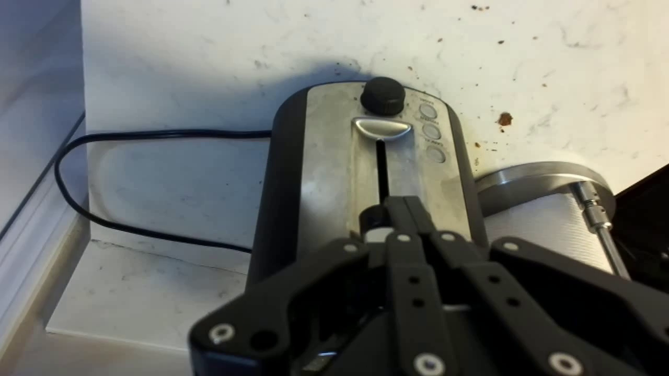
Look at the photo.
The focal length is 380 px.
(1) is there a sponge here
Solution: no
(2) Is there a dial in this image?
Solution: yes
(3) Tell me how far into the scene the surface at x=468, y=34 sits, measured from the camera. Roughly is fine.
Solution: 0.25 meters
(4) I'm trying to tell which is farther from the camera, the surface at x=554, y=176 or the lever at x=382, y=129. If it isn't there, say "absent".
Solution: the surface at x=554, y=176
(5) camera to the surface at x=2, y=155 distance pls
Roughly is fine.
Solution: 0.51 meters
